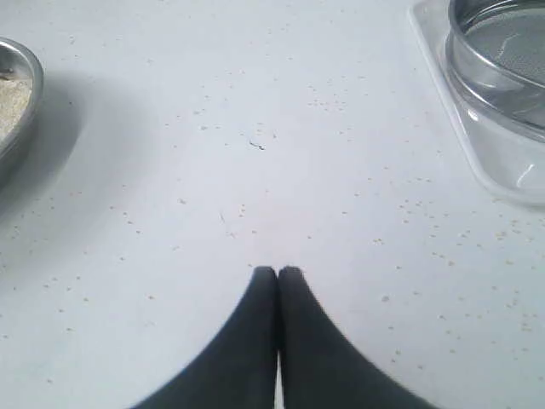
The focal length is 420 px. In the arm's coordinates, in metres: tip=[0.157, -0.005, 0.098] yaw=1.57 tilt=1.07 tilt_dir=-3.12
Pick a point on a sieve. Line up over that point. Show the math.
Sieve: pixel (502, 51)
Spot straight below the gripper: (279, 404)
Error right in the picture ~ 0.198 m
Error up in the picture ~ 0.279 m
Picture right, in the arm's axes = (cos(yaw), sin(yaw)) = (cos(1.57), sin(1.57)) = (0.001, 1.000)
Picture up, in the arm's axes = (-sin(yaw), cos(yaw)) = (-1.000, 0.001)
Move = error right * picture right + error up * picture up = 0.198 * (0.001, 1.000) + 0.279 * (-1.000, 0.001) = (-0.279, 0.198) m
New position = tip + move = (0.157, -0.005) + (-0.279, 0.198) = (-0.122, 0.193) m
Distance to move = sqrt((-0.279)**2 + 0.198**2) = 0.342 m
Lined up before moving (within 0.02 m)? 0.342 >= 0.02, so no
